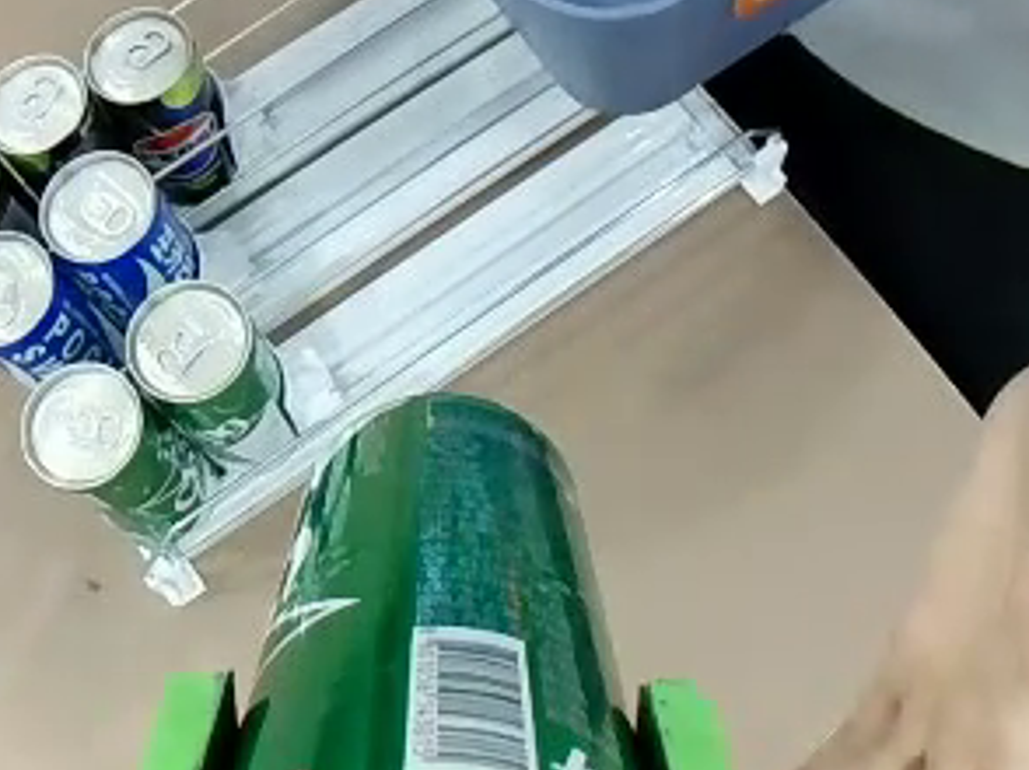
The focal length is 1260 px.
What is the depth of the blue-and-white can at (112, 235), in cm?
52.6
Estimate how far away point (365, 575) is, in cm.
14.5
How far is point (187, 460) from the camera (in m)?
0.555
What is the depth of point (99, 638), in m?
0.607
